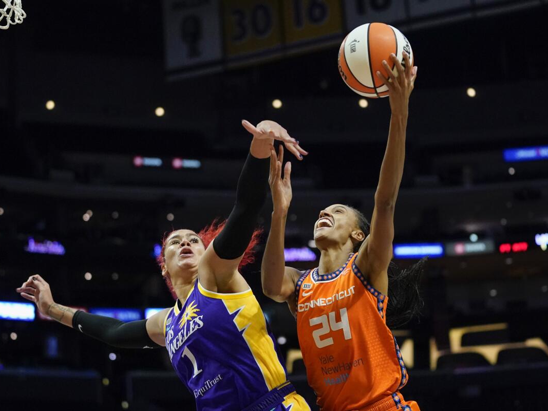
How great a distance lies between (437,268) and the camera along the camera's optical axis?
83.5ft

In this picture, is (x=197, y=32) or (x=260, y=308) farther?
(x=197, y=32)

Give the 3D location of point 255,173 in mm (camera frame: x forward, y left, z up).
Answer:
(3582, 87, 150)

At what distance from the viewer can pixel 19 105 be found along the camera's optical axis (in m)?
24.3

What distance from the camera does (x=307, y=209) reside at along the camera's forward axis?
85.6ft

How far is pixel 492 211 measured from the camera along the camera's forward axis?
27133 mm

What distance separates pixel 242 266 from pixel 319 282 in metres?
0.93

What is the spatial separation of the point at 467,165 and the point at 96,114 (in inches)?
502

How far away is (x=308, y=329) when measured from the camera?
436 cm

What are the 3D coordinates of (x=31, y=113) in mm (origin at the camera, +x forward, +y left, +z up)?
(24461, 7739, 2943)

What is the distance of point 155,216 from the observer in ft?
84.9

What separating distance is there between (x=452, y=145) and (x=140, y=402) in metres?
14.3

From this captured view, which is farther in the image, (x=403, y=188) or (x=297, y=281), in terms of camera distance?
(x=403, y=188)

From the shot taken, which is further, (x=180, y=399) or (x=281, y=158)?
(x=180, y=399)

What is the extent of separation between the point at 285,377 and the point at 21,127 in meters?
21.9

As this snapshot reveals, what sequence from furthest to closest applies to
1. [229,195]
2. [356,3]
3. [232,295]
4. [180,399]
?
[229,195] → [180,399] → [356,3] → [232,295]

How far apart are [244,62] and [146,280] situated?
15.3 metres

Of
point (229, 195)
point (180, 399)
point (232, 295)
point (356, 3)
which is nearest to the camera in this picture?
point (232, 295)

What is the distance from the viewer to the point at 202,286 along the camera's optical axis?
158 inches

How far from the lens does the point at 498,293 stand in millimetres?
28693

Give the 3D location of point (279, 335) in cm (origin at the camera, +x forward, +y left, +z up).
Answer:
(2450, -18, -415)

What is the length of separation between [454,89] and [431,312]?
8.08 m

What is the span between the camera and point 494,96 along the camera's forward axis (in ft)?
88.4
